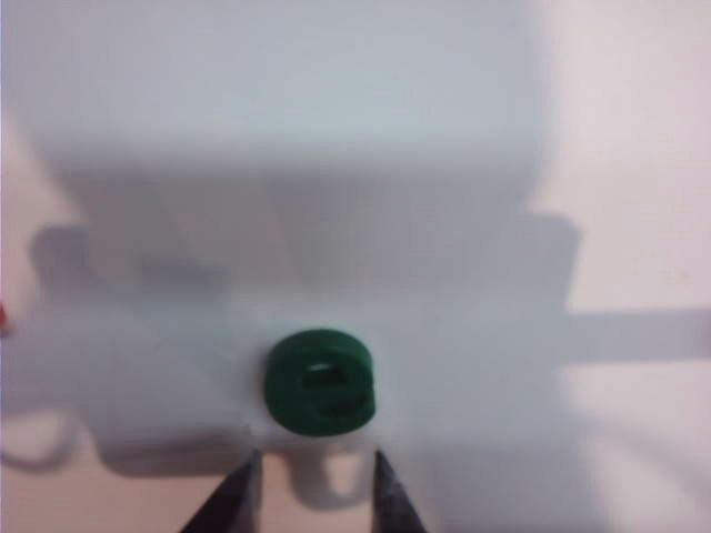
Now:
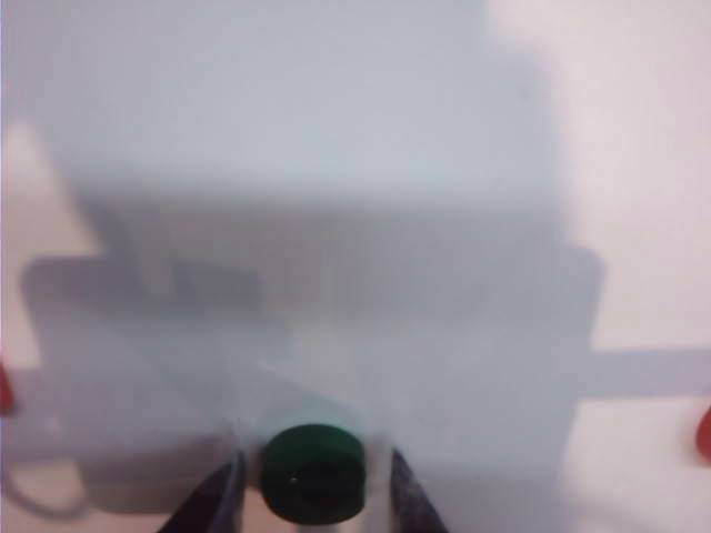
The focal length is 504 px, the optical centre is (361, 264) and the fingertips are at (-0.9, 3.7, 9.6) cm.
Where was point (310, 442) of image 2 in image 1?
[312, 345]
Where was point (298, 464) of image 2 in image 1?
[303, 367]
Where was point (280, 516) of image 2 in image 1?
[287, 431]
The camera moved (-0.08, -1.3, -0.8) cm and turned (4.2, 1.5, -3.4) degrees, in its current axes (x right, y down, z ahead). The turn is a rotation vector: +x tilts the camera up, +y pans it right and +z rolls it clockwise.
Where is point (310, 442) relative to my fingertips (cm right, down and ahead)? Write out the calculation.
In image 1: (312, 345)
Lens distortion: small
Corrected for the turn = (312, 345) rotated by (-4.2, -1.5, 3.4) degrees = (292, 380)
Parallax in y = 380 - 442 = -62 px
Pixels from centre = 380 - 264 = 116 px
Depth = (focal length * move down - pixels from centre * move ahead) / parallax = (504 * (-1.3) - 116 * (-0.8)) / (-62) = (-655.2 - (-92.8)) / (-62) = -562.4 / (-62) = 9.1 cm
Right of the camera = (x - centre x) * depth / focal length = (310 - 361) * 9.1 / 504 = -0.9 cm
Down from the camera = (y - centre y) * depth / focal length = (442 - 264) * 9.1 / 504 = 3.2 cm
Offset = (right, down, depth) - fingertips = (-0.9, 3.2, 9.1) - (-0.9, 3.7, 9.6) = (0.0, -0.5, -0.5) cm
If I closed now, would that point be between the fingertips? yes
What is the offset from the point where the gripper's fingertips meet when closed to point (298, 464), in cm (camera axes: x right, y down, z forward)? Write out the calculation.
In image 1: (303, 367)
Lens distortion: small
Corrected for the turn = (303, 367) rotated by (-4.2, -1.5, 3.4) degrees = (281, 402)
Parallax in y = 402 - 464 = -62 px
Pixels from centre = 402 - 264 = 138 px
Depth = (focal length * move down - pixels from centre * move ahead) / parallax = (504 * (-1.3) - 138 * (-0.8)) / (-62) = (-655.2 - (-110.4)) / (-62) = -544.8 / (-62) = 8.8 cm
Right of the camera = (x - centre x) * depth / focal length = (298 - 361) * 8.8 / 504 = -1.1 cm
Down from the camera = (y - centre y) * depth / focal length = (464 - 264) * 8.8 / 504 = 3.5 cm
Offset = (right, down, depth) - fingertips = (-1.1, 3.5, 8.8) - (-0.9, 3.7, 9.6) = (-0.2, -0.2, -0.8) cm
If I closed now, would that point be between the fingertips? yes
